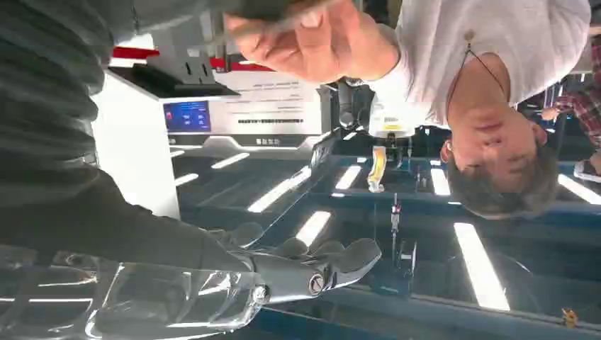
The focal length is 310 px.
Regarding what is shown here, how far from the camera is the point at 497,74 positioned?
23.18 inches

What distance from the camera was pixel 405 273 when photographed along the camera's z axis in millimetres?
2058

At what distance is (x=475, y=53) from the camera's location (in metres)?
0.59

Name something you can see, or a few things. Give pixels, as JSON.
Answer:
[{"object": "card", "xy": [272, 25]}]

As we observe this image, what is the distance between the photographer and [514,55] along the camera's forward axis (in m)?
0.58
